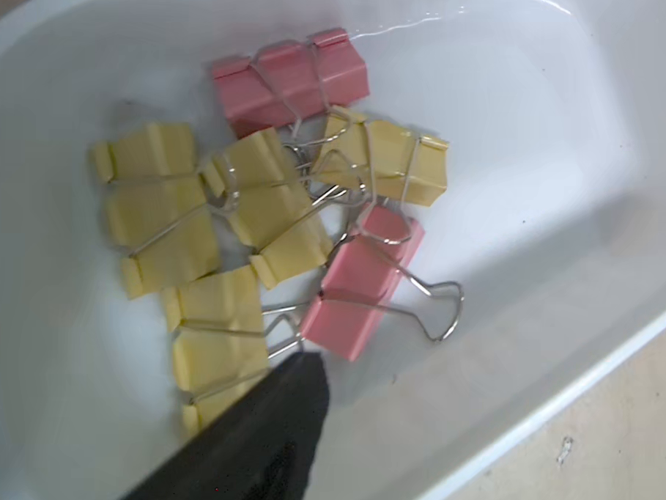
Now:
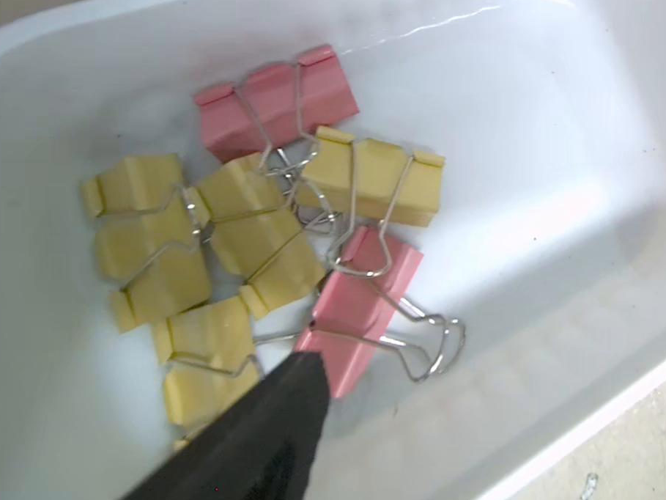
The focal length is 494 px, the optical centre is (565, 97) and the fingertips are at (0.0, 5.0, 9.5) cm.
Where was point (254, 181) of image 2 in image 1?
[277, 153]
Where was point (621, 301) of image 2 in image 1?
[601, 279]
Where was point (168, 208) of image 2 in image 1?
[192, 174]
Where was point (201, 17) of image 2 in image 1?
out of view
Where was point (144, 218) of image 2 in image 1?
[166, 184]
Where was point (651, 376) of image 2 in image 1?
[624, 348]
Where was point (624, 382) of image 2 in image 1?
[602, 353]
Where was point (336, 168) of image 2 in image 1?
[352, 146]
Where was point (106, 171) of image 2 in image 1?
[120, 137]
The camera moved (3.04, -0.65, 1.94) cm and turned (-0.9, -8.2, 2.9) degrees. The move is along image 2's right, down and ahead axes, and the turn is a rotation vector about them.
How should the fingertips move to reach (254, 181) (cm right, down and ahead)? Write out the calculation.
Same point in image 1: (277, 153)
Lens distortion: small
Without the rotation = (277, 153) rotated by (0.9, 8.2, -2.9) degrees = (368, 153)
Shift in x = 368 - 254 = 114 px
Pixels from centre = 368 - 565 = -197 px
Depth = (focal length · move right - pixels from centre · move ahead) / shift = (494 · 3.04 - (-197) · 1.94) / 114 = (1501.76 - (-382.18)) / 114 = 1883.94 / 114 = 16.5 cm
Right of the camera ≈ -10.4 cm
Down from the camera ≈ 2.6 cm
From the fingertips = (right, down, depth) - fingertips = (-10.4, 2.6, 16.5) - (0.0, 5.0, 9.5) = (-10.4, -2.4, 7.0) cm
Would closing now pinch that exact spot? no
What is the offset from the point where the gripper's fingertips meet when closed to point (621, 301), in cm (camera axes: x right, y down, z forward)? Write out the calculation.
Same point in image 1: (601, 279)
Lens distortion: small
Without the rotation = (601, 279) rotated by (0.9, 8.2, -2.9) degrees = (682, 270)
Shift in x = 682 - 621 = 61 px
Pixels from centre = 682 - 565 = 117 px
Depth = (focal length · move right - pixels from centre · move ahead) / shift = (494 · 3.04 - 117 · 1.94) / 61 = (1501.76 - 226.98) / 61 = 1274.78 / 61 = 20.9 cm
Right of the camera ≈ 2.4 cm
Down from the camera ≈ 8.1 cm
From the fingertips = (right, down, depth) - fingertips = (2.4, 8.1, 20.9) - (0.0, 5.0, 9.5) = (2.4, 3.1, 11.4) cm
Would closing now pinch that exact spot? no
